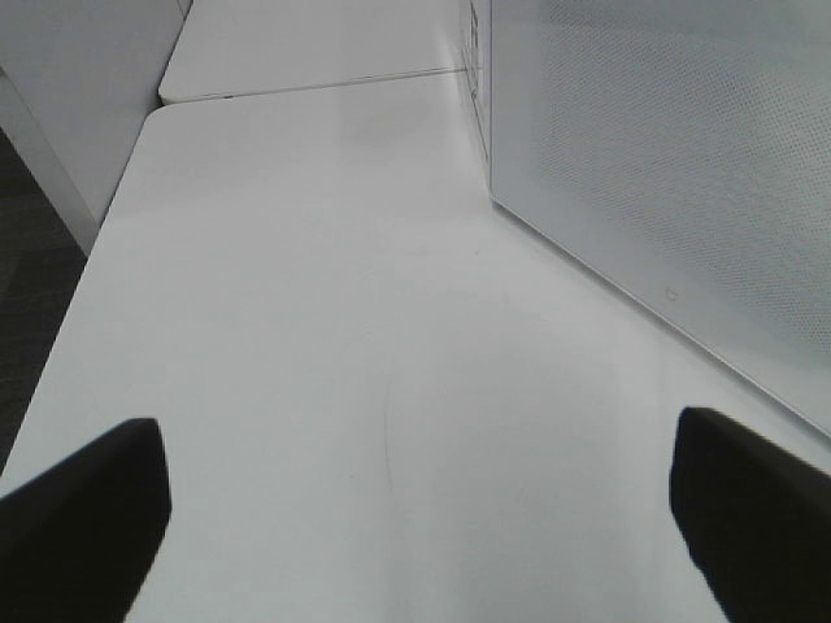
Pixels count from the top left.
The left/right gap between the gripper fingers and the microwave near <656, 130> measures 14.2 cm right.
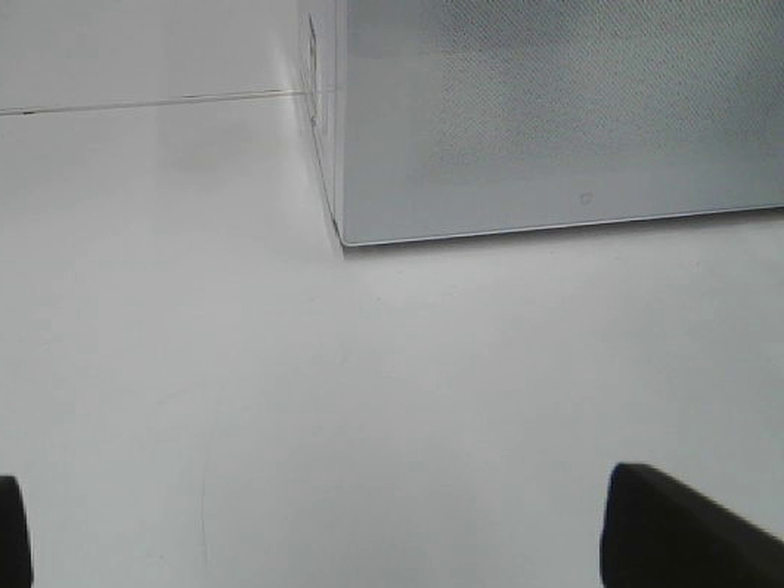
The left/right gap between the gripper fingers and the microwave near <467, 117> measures 10.8 cm right.
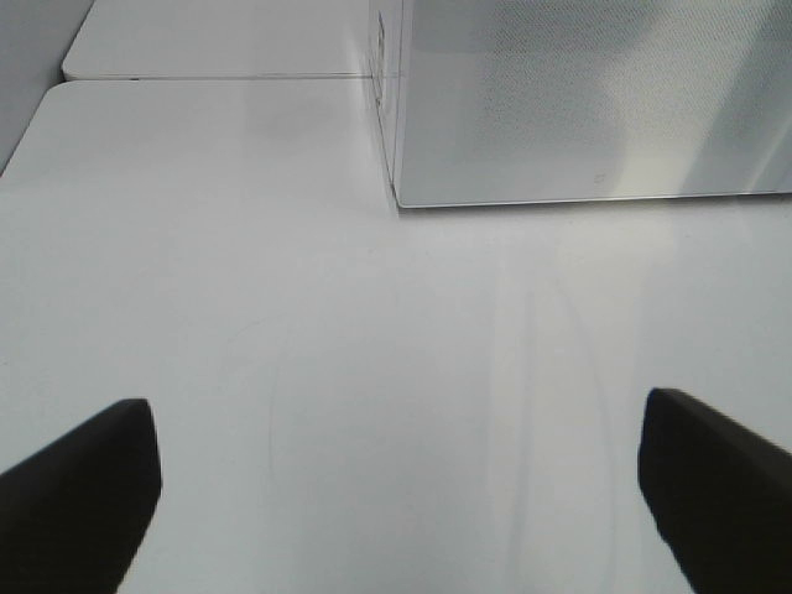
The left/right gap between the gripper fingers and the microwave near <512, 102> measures 9.5 cm right.
